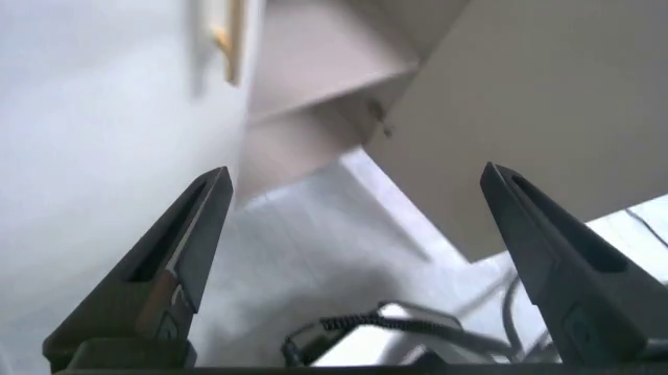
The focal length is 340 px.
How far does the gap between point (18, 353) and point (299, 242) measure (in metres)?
0.541

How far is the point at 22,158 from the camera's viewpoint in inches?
10.76

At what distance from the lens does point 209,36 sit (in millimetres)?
271

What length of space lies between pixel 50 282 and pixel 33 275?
0.174 feet

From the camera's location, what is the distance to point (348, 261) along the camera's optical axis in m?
0.859

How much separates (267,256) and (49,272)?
403 mm

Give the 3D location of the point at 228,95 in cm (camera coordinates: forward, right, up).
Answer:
(35.2, -10.9, 10.1)

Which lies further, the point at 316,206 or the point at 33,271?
the point at 316,206

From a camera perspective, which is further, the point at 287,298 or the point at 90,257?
the point at 287,298

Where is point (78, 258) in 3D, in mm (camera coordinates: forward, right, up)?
(478, -361, -95)

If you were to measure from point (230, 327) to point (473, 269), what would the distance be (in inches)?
26.42

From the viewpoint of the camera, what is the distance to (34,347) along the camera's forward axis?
584 mm

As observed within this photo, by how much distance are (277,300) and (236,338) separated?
11.2 centimetres

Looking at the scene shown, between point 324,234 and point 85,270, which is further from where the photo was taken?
point 324,234

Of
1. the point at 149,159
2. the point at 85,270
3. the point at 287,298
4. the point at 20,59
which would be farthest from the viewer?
the point at 287,298

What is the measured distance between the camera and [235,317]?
72.1 cm

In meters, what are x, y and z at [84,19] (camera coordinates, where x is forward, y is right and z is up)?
(0.208, -0.154, 0.107)

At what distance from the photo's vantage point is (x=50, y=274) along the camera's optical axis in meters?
0.473

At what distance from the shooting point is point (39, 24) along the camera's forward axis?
0.647 feet

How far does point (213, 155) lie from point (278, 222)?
403mm

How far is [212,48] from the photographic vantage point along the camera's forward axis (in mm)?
285

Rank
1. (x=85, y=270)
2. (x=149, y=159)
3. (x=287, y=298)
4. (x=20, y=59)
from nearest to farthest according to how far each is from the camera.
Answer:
(x=20, y=59), (x=149, y=159), (x=85, y=270), (x=287, y=298)

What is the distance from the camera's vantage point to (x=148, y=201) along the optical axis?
1.462ft
